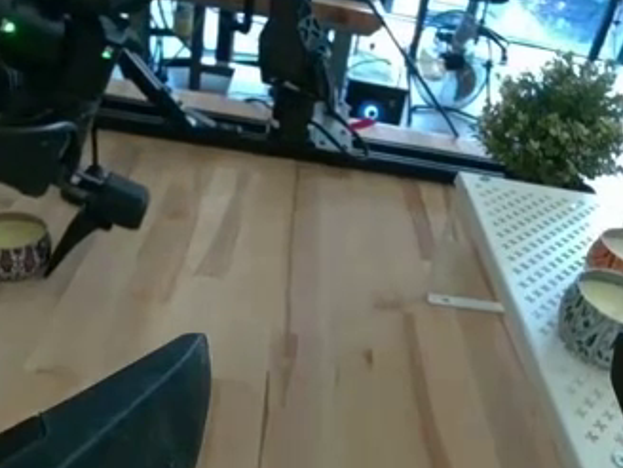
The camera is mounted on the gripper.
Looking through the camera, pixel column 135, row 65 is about 0.763 metres away.
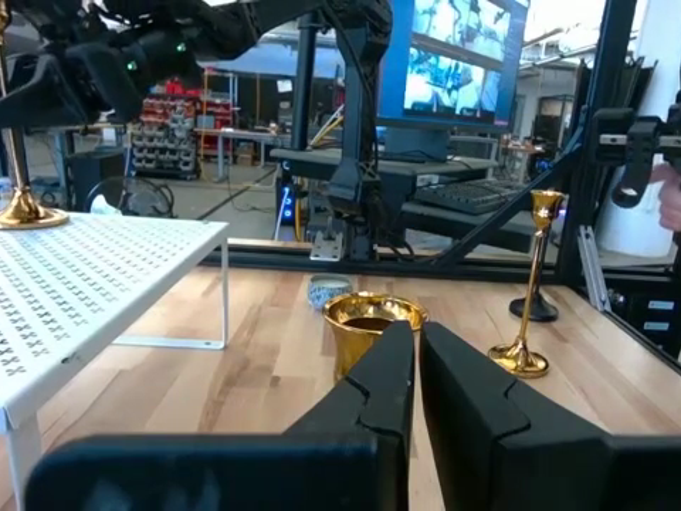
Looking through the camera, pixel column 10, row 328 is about 0.226 metres away.
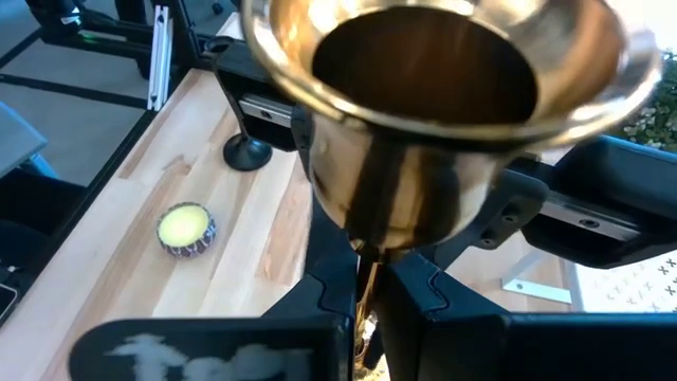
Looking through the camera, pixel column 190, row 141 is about 0.495 metres away.
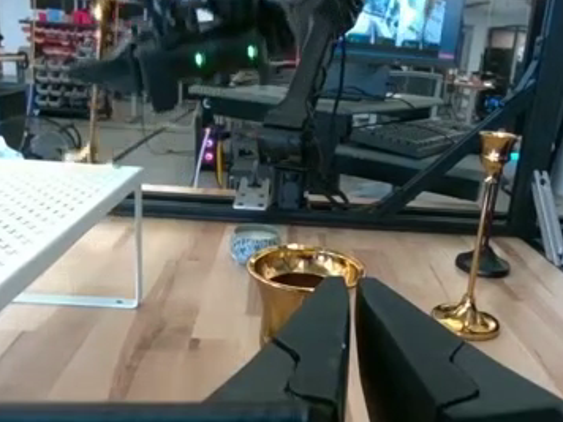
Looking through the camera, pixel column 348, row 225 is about 0.667 metres away.
